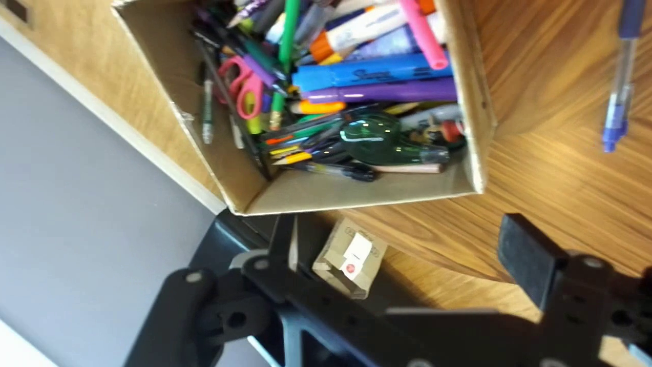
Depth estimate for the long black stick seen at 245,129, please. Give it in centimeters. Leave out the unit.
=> 36
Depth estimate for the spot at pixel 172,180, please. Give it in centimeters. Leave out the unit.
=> 198
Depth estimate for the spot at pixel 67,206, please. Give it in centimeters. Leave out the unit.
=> 162
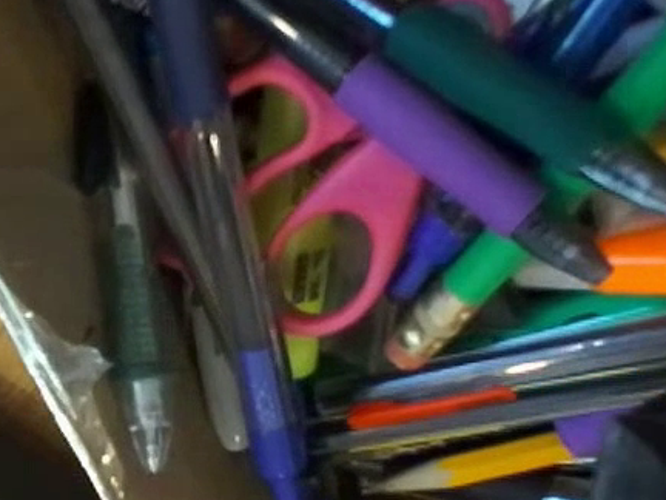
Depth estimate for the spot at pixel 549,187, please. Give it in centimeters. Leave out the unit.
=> 20
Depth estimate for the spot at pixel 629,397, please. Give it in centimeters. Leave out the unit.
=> 24
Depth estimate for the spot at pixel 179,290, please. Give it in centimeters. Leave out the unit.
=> 24
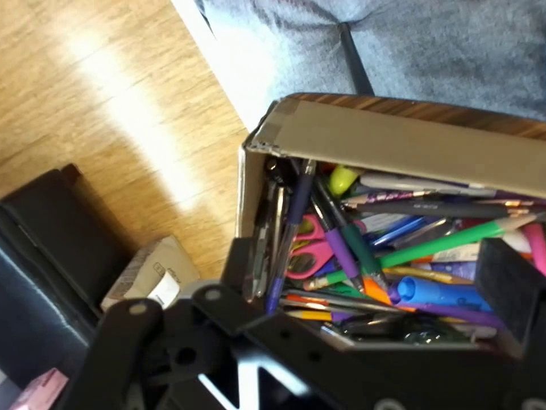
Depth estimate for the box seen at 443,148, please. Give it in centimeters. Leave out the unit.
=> 26
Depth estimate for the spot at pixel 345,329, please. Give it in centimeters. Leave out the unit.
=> 34
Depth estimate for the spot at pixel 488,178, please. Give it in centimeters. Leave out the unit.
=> 23
